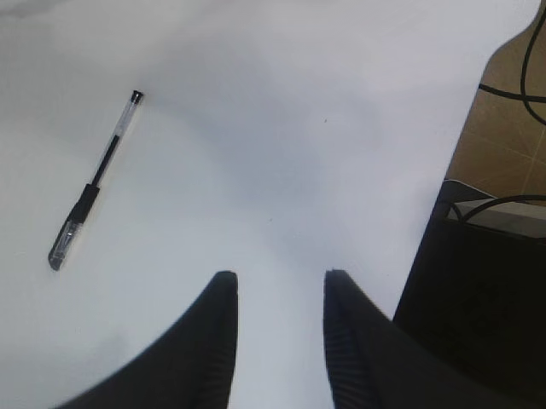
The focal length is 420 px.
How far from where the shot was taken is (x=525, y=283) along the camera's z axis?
562 mm

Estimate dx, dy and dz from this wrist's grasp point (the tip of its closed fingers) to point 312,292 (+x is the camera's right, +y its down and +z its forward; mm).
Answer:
(27, 44, 193)

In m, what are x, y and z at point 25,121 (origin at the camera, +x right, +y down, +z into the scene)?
(-0.199, -0.056, 0.340)

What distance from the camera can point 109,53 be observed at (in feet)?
1.14

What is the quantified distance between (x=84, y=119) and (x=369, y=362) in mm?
326

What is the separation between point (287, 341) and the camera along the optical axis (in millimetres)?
308

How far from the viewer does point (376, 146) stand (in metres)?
0.33

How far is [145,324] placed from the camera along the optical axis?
31.1cm

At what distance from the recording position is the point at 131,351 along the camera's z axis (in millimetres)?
308

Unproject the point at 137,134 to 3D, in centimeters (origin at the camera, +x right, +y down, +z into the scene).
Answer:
(-10.8, -4.5, 33.7)

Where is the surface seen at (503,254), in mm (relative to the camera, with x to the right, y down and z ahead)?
(331, 91, 608)

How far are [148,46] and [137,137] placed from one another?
0.08 metres

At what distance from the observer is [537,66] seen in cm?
111.8

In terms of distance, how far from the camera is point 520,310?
552mm

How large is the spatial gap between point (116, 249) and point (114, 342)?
0.07 m

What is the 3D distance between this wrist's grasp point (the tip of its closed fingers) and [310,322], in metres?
0.20

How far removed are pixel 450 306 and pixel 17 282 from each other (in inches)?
22.42

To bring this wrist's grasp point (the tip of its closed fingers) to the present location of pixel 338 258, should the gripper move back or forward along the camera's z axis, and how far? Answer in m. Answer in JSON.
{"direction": "forward", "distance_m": 0.197}

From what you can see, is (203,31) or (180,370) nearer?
(180,370)

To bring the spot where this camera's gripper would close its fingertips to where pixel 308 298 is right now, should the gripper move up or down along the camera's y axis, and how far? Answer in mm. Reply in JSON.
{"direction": "down", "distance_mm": 49}

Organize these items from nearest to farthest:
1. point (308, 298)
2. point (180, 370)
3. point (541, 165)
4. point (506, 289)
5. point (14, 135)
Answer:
point (180, 370)
point (308, 298)
point (14, 135)
point (506, 289)
point (541, 165)

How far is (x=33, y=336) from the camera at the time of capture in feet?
1.02

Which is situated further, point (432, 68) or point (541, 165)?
point (541, 165)

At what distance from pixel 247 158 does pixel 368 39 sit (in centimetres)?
14.0

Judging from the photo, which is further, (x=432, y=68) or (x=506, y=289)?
(x=506, y=289)

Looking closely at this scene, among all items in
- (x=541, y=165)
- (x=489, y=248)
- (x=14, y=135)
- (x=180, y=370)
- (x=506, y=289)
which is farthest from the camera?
(x=541, y=165)

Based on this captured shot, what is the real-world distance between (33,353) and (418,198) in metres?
0.31
